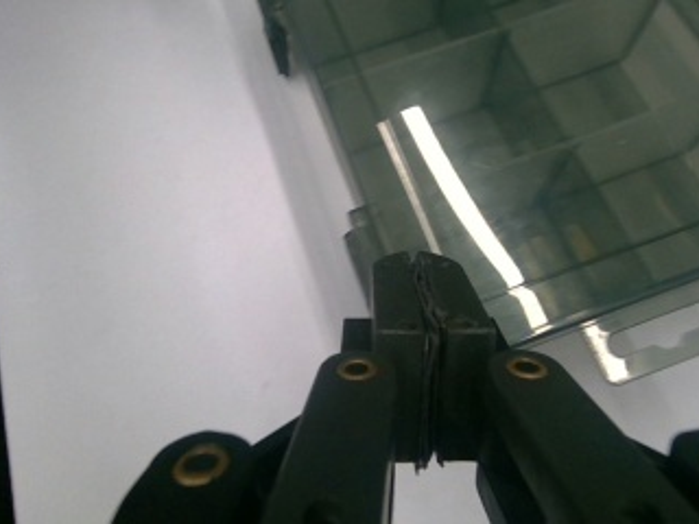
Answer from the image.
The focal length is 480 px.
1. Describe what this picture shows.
A black gripper is held over a white surface, next to a clear plastic box divided into compartments.
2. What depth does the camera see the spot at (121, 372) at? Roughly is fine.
7 inches
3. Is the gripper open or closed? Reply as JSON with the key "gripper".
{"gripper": "closed"}
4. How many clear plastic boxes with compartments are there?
One box
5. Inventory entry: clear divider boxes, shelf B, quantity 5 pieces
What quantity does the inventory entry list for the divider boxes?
The entry lists 5 pieces.
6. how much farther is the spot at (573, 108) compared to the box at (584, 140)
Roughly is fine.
2 inches
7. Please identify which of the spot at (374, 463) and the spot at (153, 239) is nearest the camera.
The spot at (374, 463)
